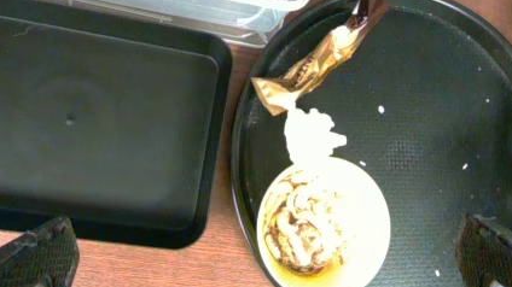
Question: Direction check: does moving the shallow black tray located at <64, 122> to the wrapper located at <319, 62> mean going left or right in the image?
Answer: Right

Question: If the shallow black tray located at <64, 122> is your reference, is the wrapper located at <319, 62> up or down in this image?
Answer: Up

